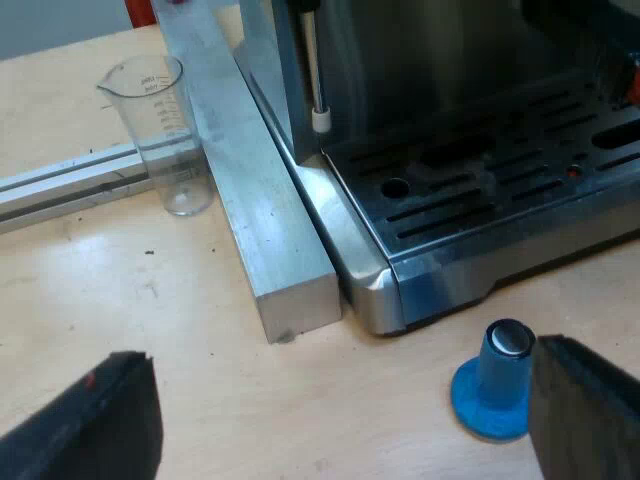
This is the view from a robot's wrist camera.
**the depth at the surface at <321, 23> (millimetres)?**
About 361 millimetres

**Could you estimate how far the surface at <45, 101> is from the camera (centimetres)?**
About 59.2 centimetres

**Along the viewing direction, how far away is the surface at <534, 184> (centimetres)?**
About 38.8 centimetres

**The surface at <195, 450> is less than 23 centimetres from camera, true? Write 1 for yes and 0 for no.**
0

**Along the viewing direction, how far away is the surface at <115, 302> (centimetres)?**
About 42.3 centimetres

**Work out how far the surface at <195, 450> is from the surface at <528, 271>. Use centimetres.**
About 24.2 centimetres

